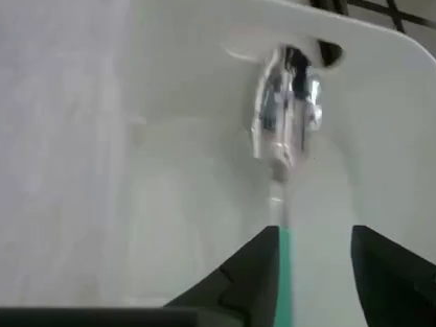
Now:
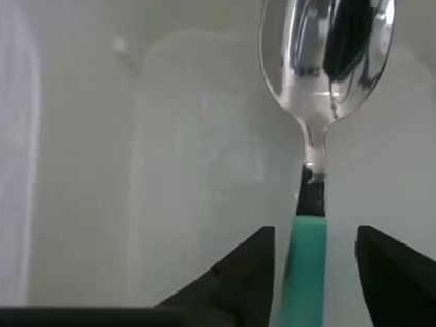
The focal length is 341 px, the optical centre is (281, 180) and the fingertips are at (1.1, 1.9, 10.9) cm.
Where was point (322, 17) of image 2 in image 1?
[277, 92]
